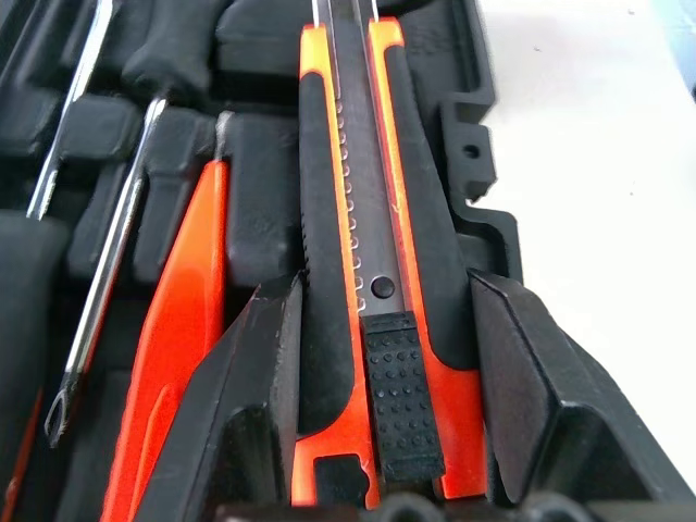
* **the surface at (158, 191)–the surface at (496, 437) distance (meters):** 0.097
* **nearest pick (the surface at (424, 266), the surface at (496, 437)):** surface at (496, 437)
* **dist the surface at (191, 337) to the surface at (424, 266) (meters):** 0.055
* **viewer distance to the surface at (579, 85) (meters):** 0.168
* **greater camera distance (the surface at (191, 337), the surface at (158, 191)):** surface at (158, 191)
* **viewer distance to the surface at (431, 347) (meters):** 0.094
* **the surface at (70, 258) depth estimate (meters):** 0.103
